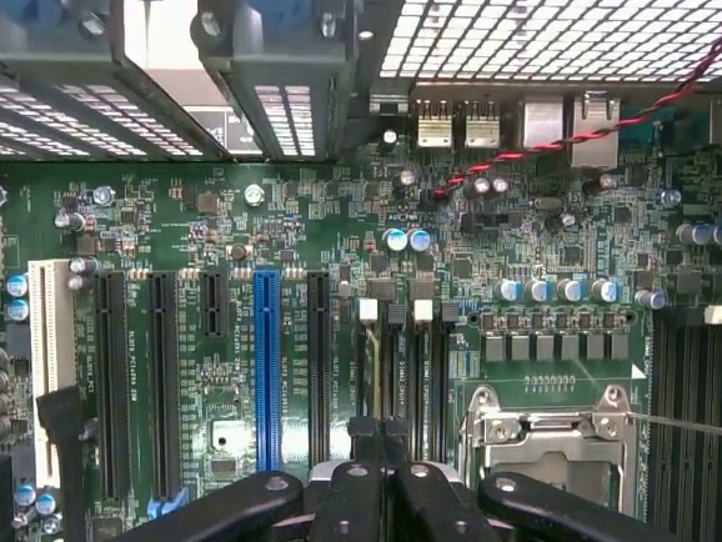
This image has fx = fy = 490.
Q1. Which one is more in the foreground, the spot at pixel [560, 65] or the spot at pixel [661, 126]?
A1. the spot at pixel [560, 65]

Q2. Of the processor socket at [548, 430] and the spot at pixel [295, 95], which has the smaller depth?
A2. the spot at pixel [295, 95]

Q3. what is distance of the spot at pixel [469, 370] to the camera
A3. roughly 0.204 m

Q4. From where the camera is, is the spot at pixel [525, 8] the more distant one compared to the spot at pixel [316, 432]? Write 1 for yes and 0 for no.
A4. 0

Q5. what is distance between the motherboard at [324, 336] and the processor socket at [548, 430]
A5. roughly 0.100 m

